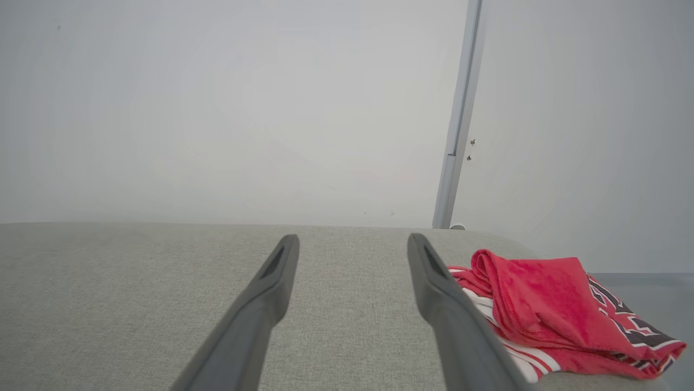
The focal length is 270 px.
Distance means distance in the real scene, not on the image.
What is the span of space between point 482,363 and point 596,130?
85.5cm

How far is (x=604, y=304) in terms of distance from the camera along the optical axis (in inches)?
10.92

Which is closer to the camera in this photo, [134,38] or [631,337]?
[631,337]

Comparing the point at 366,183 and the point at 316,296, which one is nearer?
the point at 316,296

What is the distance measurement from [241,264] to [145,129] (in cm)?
41.5

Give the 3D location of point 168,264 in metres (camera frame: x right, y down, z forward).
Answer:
(-0.226, 0.088, 0.336)

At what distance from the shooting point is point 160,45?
0.484 m

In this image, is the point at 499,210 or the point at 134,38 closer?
the point at 134,38

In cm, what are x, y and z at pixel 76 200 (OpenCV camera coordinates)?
(-62.1, 1.2, 59.2)

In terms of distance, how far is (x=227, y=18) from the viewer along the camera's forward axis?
0.473m

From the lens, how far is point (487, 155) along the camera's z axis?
2.121 ft

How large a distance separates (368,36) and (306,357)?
0.522m

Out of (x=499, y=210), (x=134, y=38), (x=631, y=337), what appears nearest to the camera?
(x=631, y=337)

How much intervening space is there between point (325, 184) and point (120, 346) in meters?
0.442

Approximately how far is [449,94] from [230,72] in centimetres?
44.2

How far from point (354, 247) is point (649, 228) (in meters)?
1.003

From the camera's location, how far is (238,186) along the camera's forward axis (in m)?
0.602

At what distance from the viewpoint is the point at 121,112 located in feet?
1.732

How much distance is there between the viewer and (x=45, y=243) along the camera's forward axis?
1.259 ft

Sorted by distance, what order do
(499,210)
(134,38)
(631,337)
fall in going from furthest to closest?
(499,210) → (134,38) → (631,337)

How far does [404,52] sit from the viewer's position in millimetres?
518

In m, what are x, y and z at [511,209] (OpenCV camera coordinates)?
(0.440, 0.038, 0.711)

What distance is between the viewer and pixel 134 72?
1.640ft
